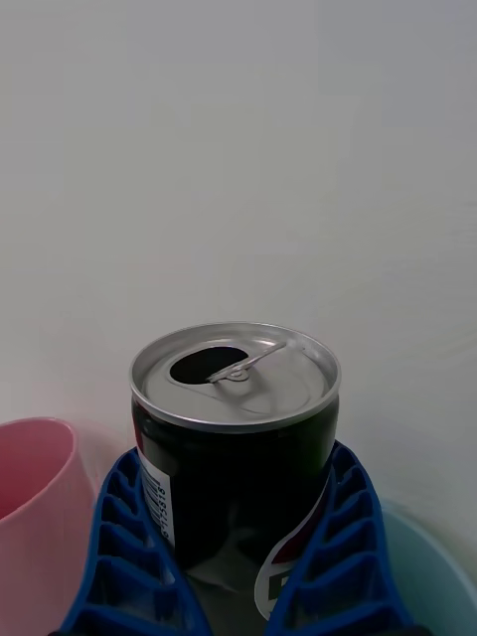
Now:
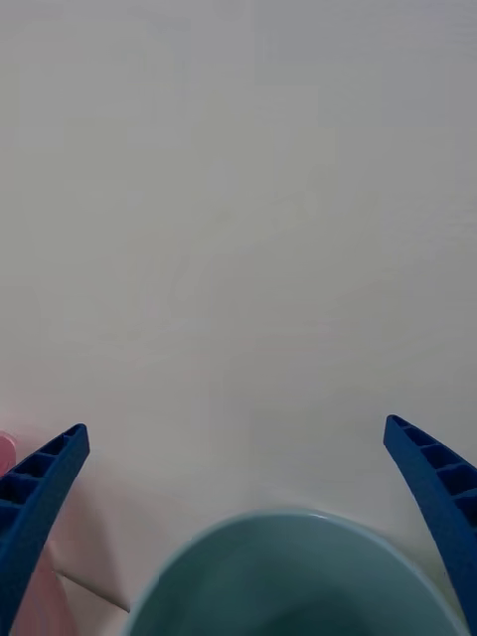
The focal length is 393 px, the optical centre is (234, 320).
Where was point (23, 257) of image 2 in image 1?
[77, 263]
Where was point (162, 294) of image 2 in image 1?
[195, 290]
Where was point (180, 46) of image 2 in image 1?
[201, 68]
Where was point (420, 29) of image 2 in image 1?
[410, 33]
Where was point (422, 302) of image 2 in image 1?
[431, 286]
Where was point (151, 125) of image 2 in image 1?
[180, 139]
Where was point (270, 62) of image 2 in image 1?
[279, 75]
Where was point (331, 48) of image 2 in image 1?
[331, 58]
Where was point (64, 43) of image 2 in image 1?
[105, 75]
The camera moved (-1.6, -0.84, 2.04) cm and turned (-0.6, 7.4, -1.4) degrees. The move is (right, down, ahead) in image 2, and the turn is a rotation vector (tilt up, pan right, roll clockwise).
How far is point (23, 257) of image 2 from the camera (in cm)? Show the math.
Same point in image 1: (77, 263)
Lens distortion: small
Without the rotation = (77, 263) rotated by (0.6, -7.4, 1.4) degrees = (16, 250)
Disparity in x = 16 − 23 = -7 px, too small to triangulate
Estimated depth ≈ 29.3 cm
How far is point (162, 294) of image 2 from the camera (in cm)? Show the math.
Same point in image 1: (195, 290)
Lens distortion: small
Without the rotation = (195, 290) rotated by (0.6, -7.4, 1.4) degrees = (144, 284)
Disparity in x = 144 − 162 = -18 px
Pixels from centre = 144 − 234 = -90 px
Depth = (focal length × move right − pixels from centre × move ahead) ÷ disparity = (393 × (-1.6) − (-90) × 2.04) ÷ (-18) = (-628.8 − (-183.6)) ÷ (-18) = -445.2 ÷ (-18) = 24.7 cm
